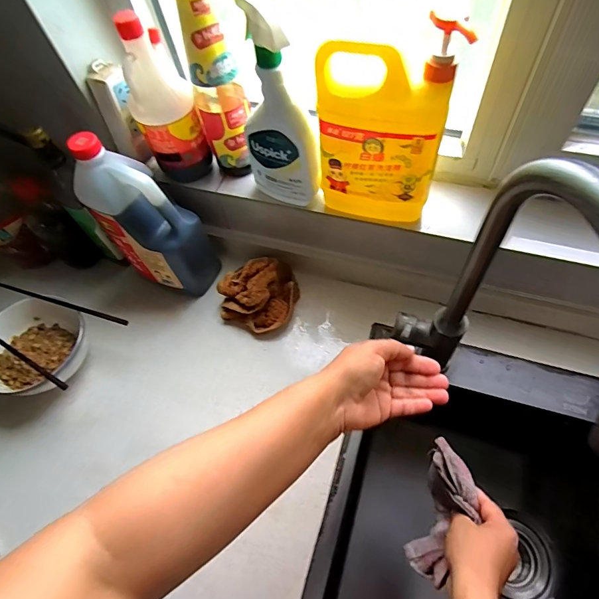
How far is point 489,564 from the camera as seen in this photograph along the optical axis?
38.2cm

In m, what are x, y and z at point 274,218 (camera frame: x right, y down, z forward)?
(-0.042, -0.145, 0.698)

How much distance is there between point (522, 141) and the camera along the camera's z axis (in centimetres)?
47.8

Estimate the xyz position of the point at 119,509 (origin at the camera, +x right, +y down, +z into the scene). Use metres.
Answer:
(-0.118, 0.137, 0.269)

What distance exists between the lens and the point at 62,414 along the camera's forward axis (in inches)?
24.62

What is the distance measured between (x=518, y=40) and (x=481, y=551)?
531 millimetres

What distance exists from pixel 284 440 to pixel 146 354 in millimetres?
409

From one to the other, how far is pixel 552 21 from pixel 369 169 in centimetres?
22.7

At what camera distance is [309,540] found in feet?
1.628

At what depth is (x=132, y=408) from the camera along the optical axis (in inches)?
24.64

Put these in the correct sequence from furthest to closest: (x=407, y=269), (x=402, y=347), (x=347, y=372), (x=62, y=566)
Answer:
1. (x=407, y=269)
2. (x=402, y=347)
3. (x=347, y=372)
4. (x=62, y=566)

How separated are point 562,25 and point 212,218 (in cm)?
51.7

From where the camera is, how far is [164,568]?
0.278 metres

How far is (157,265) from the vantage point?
2.072 feet

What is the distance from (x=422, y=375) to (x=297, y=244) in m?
0.386

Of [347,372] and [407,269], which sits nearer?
[347,372]

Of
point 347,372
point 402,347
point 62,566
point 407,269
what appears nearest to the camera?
point 62,566

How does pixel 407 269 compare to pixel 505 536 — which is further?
pixel 407 269

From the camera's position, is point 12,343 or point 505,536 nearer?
point 505,536

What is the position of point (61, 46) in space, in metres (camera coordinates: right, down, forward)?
(-0.293, -0.314, 0.499)

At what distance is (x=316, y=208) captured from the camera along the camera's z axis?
0.577 m

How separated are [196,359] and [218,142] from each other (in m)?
0.337

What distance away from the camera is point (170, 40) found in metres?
0.604
